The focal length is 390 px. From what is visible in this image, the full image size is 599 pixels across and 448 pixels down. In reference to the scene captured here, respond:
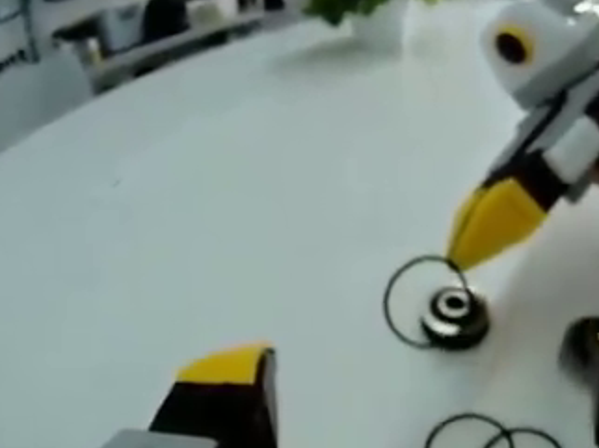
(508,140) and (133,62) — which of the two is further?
(133,62)

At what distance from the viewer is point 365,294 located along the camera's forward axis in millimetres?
266

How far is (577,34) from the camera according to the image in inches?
6.10

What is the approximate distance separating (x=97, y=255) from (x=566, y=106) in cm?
41.3

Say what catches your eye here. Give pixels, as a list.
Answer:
- rubber ring [386,307]

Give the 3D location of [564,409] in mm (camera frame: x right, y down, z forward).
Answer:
(128, 106, 159)

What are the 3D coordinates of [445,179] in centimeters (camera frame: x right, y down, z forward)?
(13.7, -4.2, 35.4)

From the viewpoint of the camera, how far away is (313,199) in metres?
0.371

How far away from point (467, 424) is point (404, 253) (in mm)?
142

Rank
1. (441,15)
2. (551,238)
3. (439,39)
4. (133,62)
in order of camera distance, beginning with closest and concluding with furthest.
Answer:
(551,238)
(439,39)
(441,15)
(133,62)

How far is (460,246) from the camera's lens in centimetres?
17.1

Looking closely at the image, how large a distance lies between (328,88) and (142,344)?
50.5 cm

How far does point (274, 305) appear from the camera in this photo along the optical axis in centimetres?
27.6

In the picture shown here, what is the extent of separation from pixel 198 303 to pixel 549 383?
240mm

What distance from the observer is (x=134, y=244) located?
0.369m

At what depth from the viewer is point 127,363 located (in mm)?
256

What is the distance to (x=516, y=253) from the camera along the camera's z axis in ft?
0.846

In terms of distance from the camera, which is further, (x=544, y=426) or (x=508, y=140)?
(x=508, y=140)
